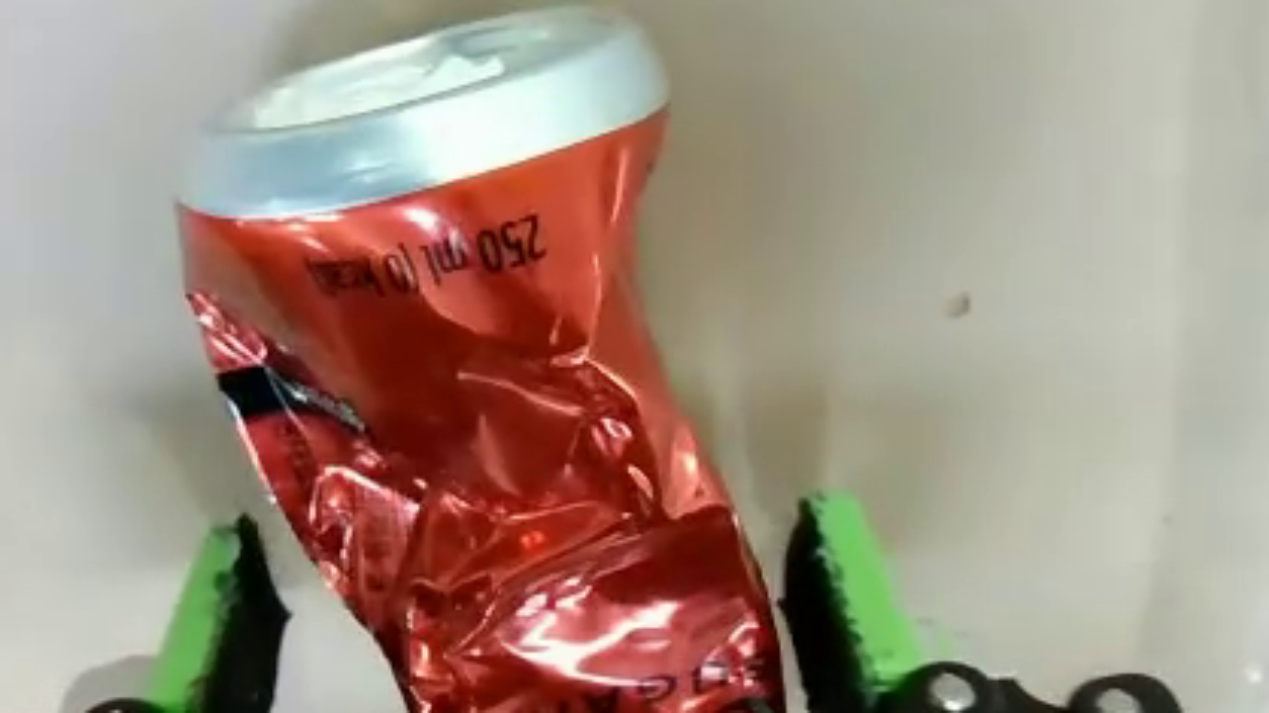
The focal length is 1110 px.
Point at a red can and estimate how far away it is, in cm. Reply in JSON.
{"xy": [411, 216], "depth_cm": 9.9}
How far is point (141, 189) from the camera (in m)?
0.138
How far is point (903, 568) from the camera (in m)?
0.163
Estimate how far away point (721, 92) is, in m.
0.134
